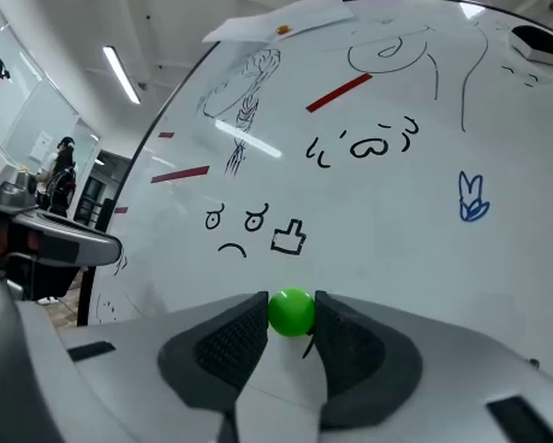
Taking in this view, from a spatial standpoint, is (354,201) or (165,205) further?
(165,205)

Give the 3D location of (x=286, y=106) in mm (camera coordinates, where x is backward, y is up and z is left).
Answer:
(-173, 124, -9)

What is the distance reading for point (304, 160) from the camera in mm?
143

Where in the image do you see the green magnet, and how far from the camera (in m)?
(291,309), 0.106 m

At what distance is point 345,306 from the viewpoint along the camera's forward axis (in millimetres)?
86

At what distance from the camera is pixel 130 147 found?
128.53 inches

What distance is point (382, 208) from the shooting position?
0.352ft

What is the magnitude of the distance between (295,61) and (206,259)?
0.891 feet

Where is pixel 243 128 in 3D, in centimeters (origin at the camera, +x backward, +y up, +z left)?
(-19.1, 10.6, 3.9)

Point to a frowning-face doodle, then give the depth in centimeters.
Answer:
(235,229), 15.3 centimeters

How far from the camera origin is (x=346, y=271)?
4.24 inches

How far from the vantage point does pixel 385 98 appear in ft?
0.415

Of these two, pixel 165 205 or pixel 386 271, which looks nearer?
pixel 386 271

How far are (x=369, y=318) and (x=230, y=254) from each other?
11.2 cm

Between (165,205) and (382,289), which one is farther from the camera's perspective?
(165,205)

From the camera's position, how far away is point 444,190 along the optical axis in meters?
0.091

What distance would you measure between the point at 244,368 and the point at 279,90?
0.838 ft

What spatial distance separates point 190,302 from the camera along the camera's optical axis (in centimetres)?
15.2

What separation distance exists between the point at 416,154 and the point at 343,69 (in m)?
0.140
